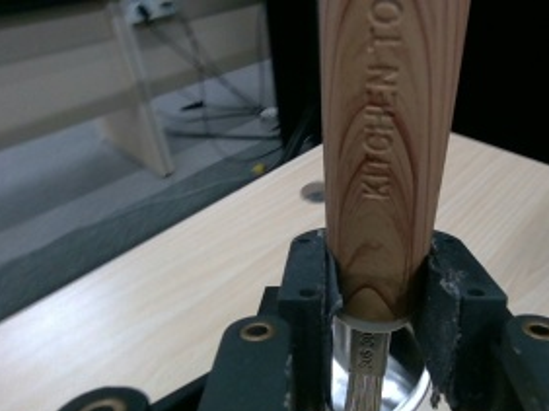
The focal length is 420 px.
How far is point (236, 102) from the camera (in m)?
2.35
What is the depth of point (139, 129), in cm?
171.7
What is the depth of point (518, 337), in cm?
6.9
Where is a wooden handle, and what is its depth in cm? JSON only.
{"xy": [392, 39], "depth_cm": 7.1}
